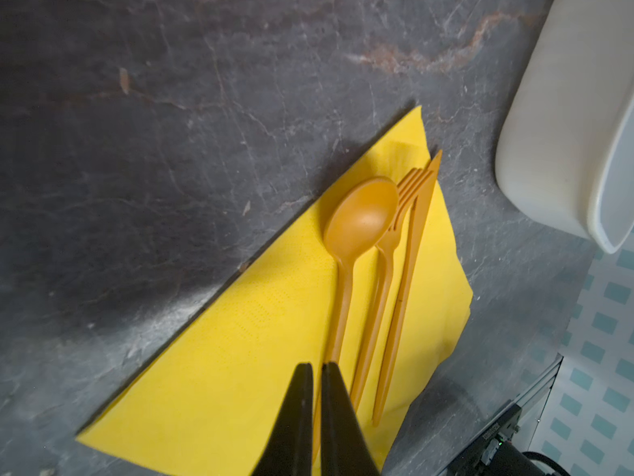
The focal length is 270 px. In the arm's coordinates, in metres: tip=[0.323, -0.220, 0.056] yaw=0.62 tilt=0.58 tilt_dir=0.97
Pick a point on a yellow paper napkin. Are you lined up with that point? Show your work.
Yellow paper napkin: at (187, 422)
Where the gripper would land: (264, 314)
Error right in the image ≈ -0.039 m
Error up in the image ≈ -0.039 m
Image right, in the arm's axes = (cos(yaw), sin(yaw)) = (cos(0.62), sin(0.62)) = (0.814, 0.581)
Image up, in the arm's axes = (-sin(yaw), cos(yaw)) = (-0.581, 0.814)
Move = error right × image right + error up × image up = -0.039 × (0.814, 0.581) + (-0.039) × (-0.581, 0.814) = (-0.009, -0.054) m
Target = tip + move = (0.323, -0.220) + (-0.009, -0.054) = (0.314, -0.274) m
Distance to move = √((-0.009)² + (-0.054)²) = 0.055 m
Lined up (within 0.02 m)? 0.055 ≥ 0.02, so no
